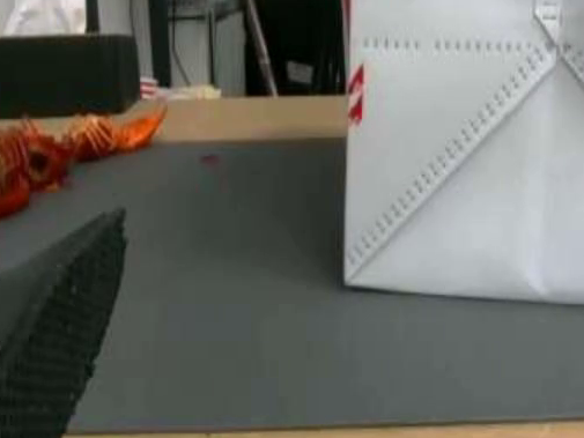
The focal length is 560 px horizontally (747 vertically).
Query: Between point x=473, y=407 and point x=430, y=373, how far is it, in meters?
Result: 0.024 m
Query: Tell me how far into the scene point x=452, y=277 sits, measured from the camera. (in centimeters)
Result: 28.4 cm
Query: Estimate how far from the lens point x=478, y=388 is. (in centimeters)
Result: 22.3 cm
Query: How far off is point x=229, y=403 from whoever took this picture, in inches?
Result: 8.7 in
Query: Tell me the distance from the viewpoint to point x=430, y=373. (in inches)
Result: 9.2 in
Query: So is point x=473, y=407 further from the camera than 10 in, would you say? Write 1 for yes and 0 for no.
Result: 0
